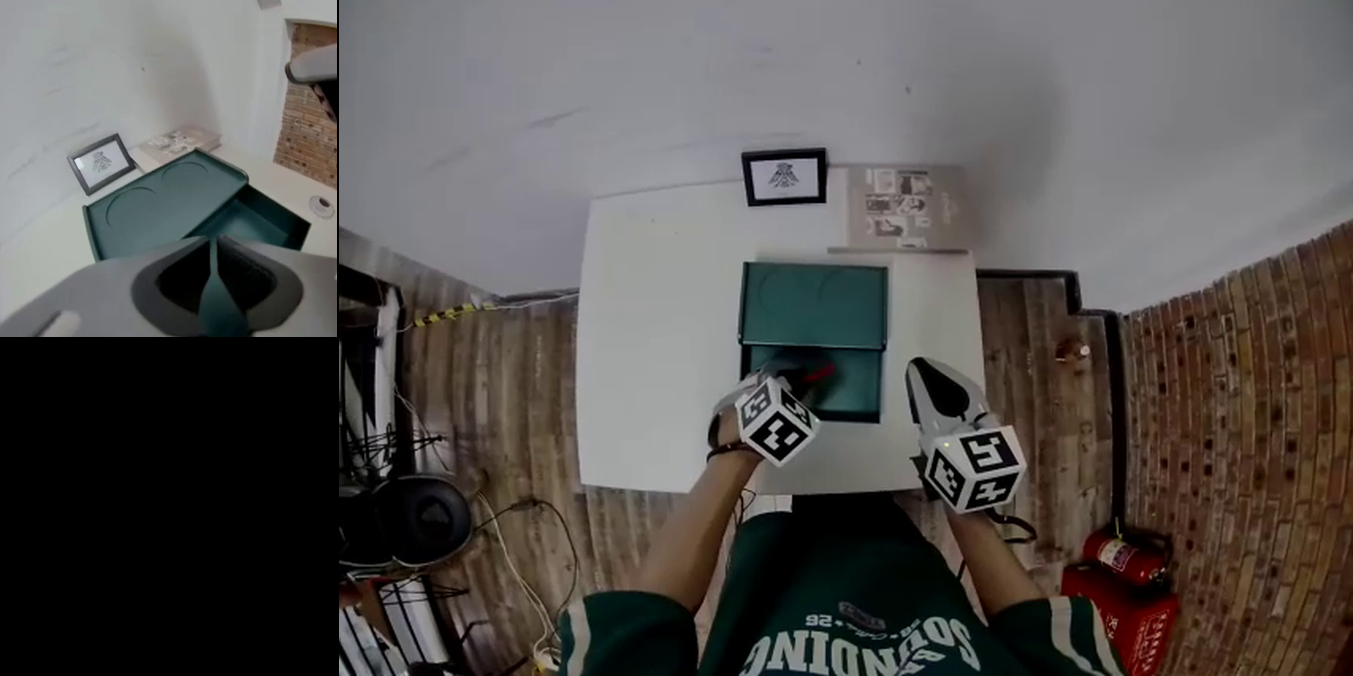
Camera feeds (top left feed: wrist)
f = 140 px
viewer distance to the spot at (205, 154) (inches):
10.4
depth of the spot at (192, 142) (inches):
15.7
estimated 3D distance, the small round disc at (320, 206) to the box at (265, 221) (inches):
5.8
farther item, the spot at (156, 113) vs the box at (265, 221):
spot at (156, 113)
depth to the small round disc at (320, 206) (inches):
6.5
